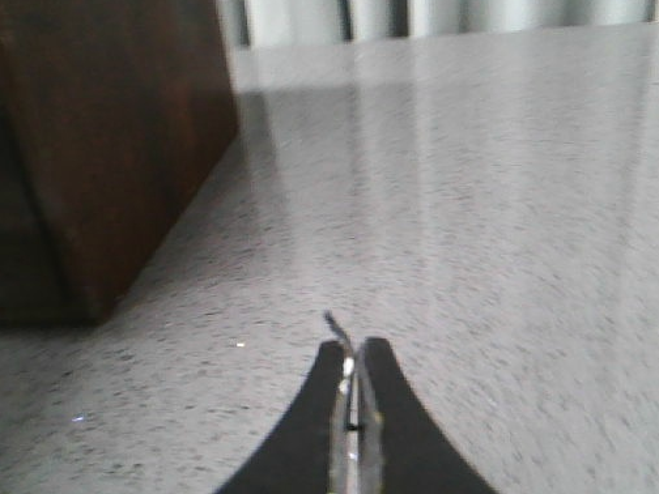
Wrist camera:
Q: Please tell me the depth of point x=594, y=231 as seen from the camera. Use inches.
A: Point x=594, y=231 sits about 13.5 in away.
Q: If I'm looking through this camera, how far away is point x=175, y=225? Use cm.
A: About 40.7 cm from the camera.
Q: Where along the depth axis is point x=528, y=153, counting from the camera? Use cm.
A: It's 43.5 cm away.
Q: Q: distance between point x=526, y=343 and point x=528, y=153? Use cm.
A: It's about 19.6 cm.
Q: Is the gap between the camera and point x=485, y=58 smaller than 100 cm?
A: Yes.
